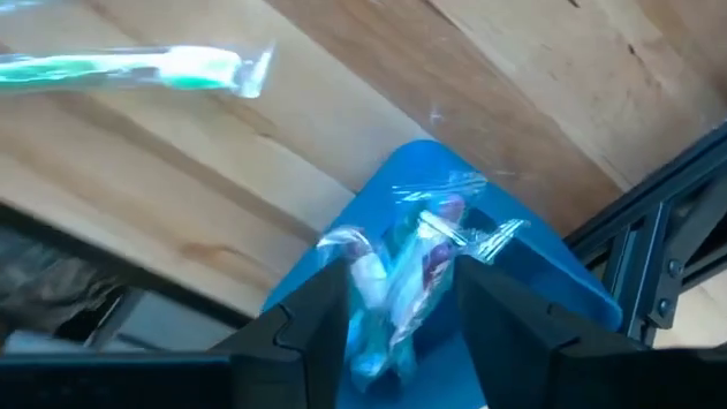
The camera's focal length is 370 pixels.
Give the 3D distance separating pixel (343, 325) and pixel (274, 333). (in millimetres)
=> The distance from pixel (343, 325) to pixel (274, 333) is 31 millimetres.
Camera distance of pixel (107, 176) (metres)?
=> Measured from the camera, pixel (107, 176) is 0.21 metres away.
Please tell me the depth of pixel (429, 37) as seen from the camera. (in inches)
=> The distance between the lens and pixel (429, 37) is 6 inches.
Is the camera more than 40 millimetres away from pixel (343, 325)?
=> Yes.
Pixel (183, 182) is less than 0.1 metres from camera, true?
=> No.
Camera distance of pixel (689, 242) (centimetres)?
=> Pixel (689, 242) appears at a camera distance of 17 centimetres.
